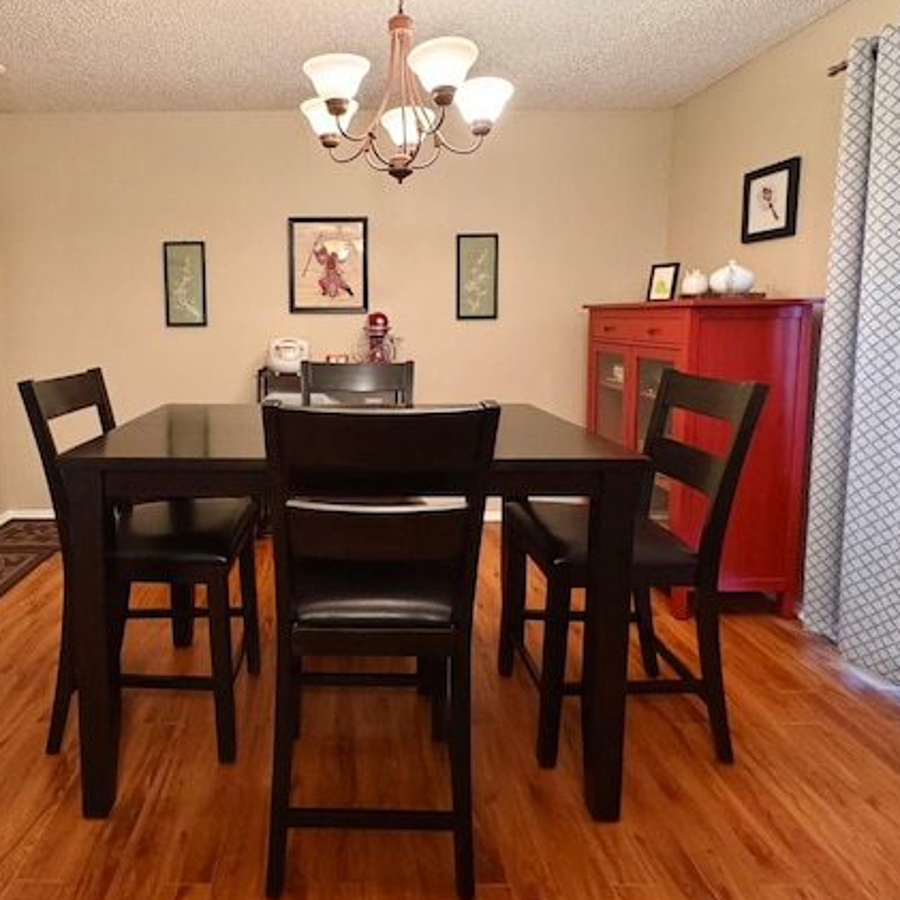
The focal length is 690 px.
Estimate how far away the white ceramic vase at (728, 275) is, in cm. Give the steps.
Edge pixels: (708, 277), (754, 277)
Real span ≈ 18.5 cm
Span in the image = 754 - 708 = 46 px
Distance = focal length · real span / span in the image = 690 · 18.5 / 46 = 277.5 cm
